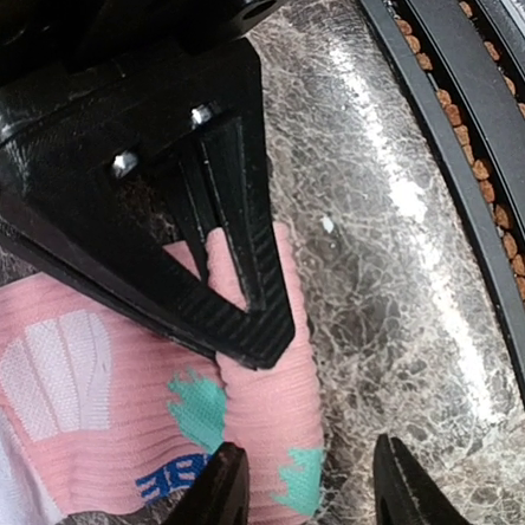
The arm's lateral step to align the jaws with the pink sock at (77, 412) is 7.8 centimetres to the left.
